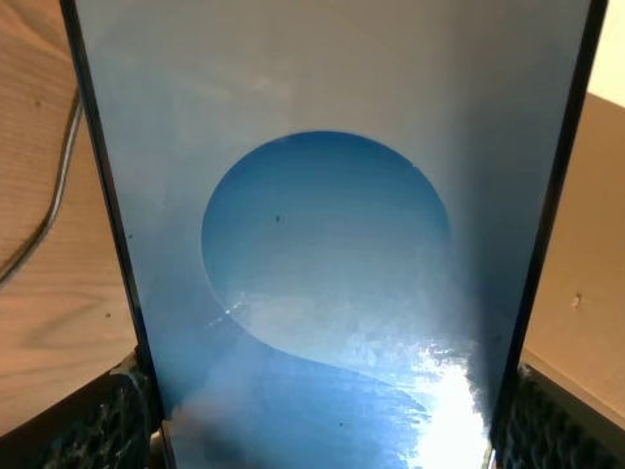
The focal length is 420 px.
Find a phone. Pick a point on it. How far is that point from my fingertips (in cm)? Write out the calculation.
Where the fingertips would meet: at (328, 384), depth ≈ 9.5 cm
Phone: at (333, 136), depth ≈ 6.9 cm
Ahead = object depth - fingertip depth = 6.9 - 9.5 = -2.6 cm
Right of the fingertips ≈ 0.1 cm
Down from the fingertips ≈ -5.0 cm
Straight-line distance = √(ahead² + right² + down²) = √((-2.6)² + 0.1² + (-5.0)²) = 5.6 cm
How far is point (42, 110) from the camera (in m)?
0.239
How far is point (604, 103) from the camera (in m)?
0.679
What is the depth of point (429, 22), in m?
0.062
